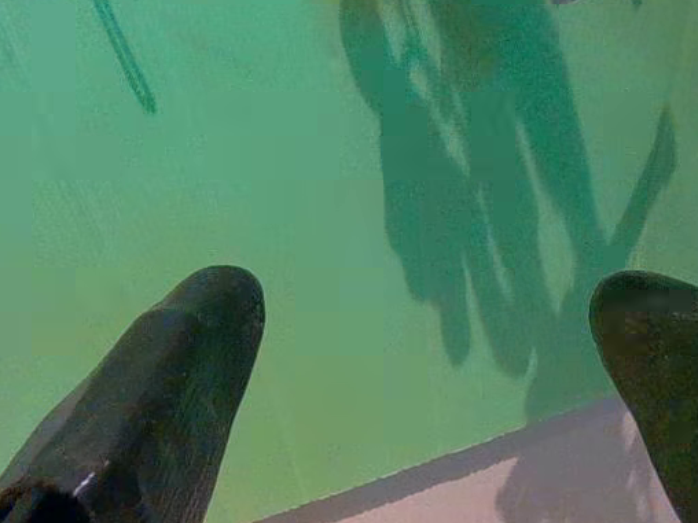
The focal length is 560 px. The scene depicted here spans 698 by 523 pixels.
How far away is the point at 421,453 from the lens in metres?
0.386

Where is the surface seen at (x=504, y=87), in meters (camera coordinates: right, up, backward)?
(0.065, 0.073, -0.228)

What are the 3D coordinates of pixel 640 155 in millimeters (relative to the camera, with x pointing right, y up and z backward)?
(149, 54, -274)

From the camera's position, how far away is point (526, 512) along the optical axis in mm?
515

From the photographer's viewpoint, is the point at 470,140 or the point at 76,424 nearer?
the point at 76,424

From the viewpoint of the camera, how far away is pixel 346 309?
0.915 ft

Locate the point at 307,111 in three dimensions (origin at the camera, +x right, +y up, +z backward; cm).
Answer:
(-1.6, 5.7, -21.2)

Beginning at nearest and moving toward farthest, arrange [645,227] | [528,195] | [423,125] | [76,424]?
[76,424] < [423,125] < [528,195] < [645,227]

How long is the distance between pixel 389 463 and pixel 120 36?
304mm

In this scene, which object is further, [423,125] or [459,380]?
[459,380]

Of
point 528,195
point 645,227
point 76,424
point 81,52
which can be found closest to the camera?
point 76,424

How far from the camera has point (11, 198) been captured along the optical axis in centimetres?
20.1

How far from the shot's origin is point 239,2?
7.22 inches

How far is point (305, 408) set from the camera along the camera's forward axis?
12.40 inches

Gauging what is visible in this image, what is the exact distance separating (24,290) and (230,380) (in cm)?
17.6

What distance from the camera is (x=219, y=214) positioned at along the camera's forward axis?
228 millimetres

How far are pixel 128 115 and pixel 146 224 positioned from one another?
0.044 meters

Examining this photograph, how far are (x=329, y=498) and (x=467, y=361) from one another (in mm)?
149

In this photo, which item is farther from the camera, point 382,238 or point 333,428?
point 333,428

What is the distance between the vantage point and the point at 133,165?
20.6 centimetres

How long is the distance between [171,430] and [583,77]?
231 millimetres

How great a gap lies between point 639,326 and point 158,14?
0.168 meters

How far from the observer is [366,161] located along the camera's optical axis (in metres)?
0.232
